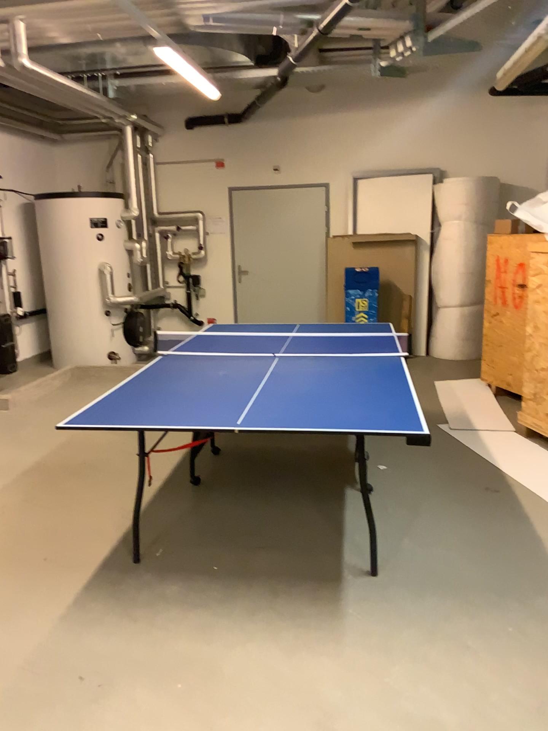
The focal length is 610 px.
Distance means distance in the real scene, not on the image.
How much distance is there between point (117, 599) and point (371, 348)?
2.00 m

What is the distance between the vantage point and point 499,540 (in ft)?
9.71

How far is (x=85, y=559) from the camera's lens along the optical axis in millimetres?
2893

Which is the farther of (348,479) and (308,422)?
(348,479)

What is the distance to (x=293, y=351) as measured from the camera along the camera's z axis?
3.68 metres

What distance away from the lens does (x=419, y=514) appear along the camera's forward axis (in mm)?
3248

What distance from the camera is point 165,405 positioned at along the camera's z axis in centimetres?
270

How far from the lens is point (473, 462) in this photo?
3.94 meters

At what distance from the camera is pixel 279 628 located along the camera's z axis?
2363 mm

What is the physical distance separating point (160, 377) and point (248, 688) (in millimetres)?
1628

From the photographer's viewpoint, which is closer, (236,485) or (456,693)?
(456,693)

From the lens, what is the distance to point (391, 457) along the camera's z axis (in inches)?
161

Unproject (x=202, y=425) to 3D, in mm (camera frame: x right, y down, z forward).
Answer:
(-277, 269, 2396)

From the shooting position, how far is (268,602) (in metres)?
2.53

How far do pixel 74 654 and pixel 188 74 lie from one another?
13.6 ft

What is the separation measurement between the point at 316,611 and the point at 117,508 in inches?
56.9

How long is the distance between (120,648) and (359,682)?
89 centimetres

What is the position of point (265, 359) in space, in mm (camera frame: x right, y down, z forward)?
(-43, 14, 3512)

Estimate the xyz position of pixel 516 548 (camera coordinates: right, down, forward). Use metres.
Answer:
(1.16, 0.90, 2.88)

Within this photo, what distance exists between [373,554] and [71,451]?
8.18ft

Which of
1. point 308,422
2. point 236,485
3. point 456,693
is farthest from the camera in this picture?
point 236,485

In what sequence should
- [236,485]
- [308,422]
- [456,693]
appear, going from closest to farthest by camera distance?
1. [456,693]
2. [308,422]
3. [236,485]
